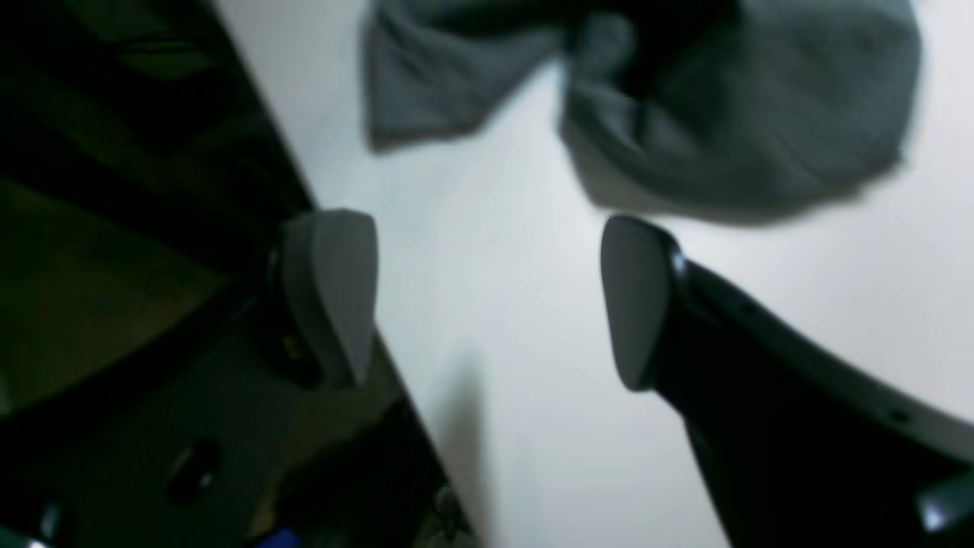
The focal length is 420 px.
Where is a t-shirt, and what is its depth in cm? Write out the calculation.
Pixel: (724, 113)
Endpoints: (367, 111), (911, 111)
Size in pixels = 911 − 367 = 544 px
Actual size ≈ 24.1 cm
Distance = focal length × actual size ÷ size in pixels = 420 × 24.1 ÷ 544 = 18.6 cm
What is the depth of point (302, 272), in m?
0.073
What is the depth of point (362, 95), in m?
0.207
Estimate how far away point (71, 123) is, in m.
1.015
